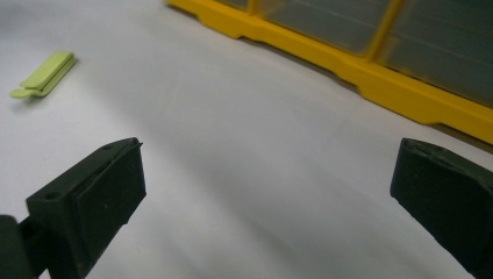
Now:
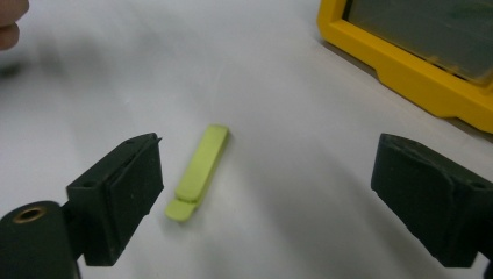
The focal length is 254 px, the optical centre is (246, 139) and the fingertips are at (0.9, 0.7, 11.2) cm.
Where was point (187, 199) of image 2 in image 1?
[29, 86]
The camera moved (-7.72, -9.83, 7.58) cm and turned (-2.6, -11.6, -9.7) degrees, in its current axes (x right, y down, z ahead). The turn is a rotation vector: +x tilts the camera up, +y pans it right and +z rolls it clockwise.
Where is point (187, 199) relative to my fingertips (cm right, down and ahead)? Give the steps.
In image 1: (29, 86)
Lens distortion: small
Corrected for the turn = (29, 86) rotated by (2.6, 11.6, 9.7) degrees = (114, 54)
Disparity in y = 54 − 199 = -145 px
Pixels from centre = 54 − 139 = -85 px
Depth = (focal length × move down − pixels from centre × move ahead) / disparity = (254 × (-9.83) − (-85) × 7.58) / (-145) = (-2496.82 − (-644.3)) / (-145) = -1852.52 / (-145) = 12.8 cm
Right of the camera = (x − centre x) × depth / focal length = (187 − 246) × 12.8 / 254 = -3.0 cm
Down from the camera = (y − centre y) × depth / focal length = (199 − 139) × 12.8 / 254 = 3.0 cm
From the fingertips = (right, down, depth) − fingertips = (-3.0, 3.0, 12.8) − (0.9, 0.7, 11.2) = (-3.9, 2.3, 1.6) cm
If I closed now, would that point be between the fingertips? no
